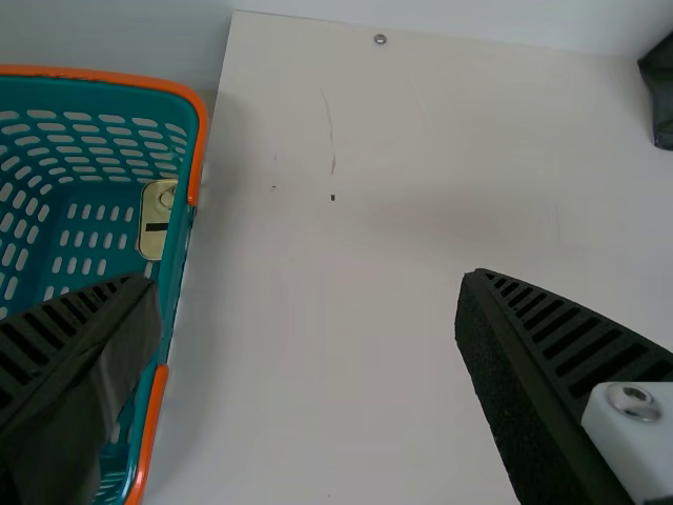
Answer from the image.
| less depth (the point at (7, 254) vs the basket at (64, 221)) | The point at (7, 254) |
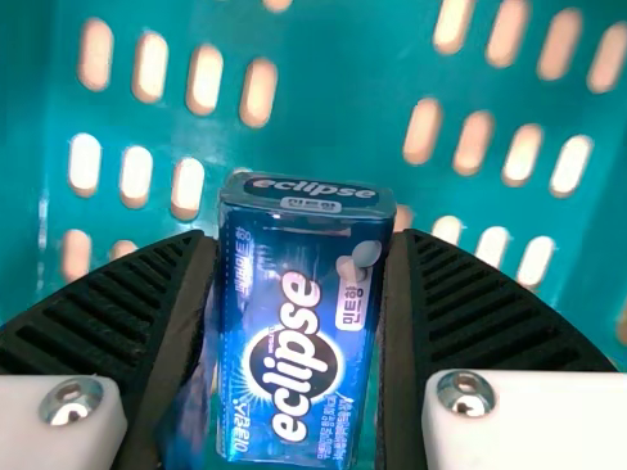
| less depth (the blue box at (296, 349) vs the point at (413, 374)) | The point at (413, 374) |
